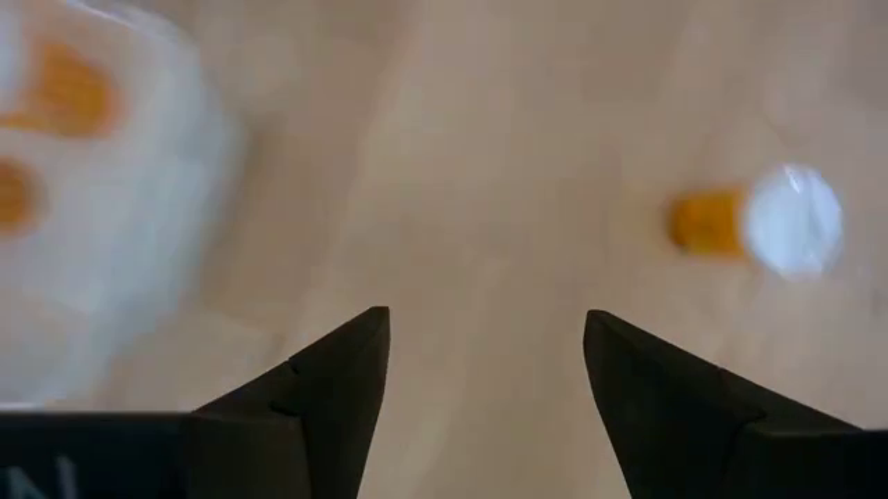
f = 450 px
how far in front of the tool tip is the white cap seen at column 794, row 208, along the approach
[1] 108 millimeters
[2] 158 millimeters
1

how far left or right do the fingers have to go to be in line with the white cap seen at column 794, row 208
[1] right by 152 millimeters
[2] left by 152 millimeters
1

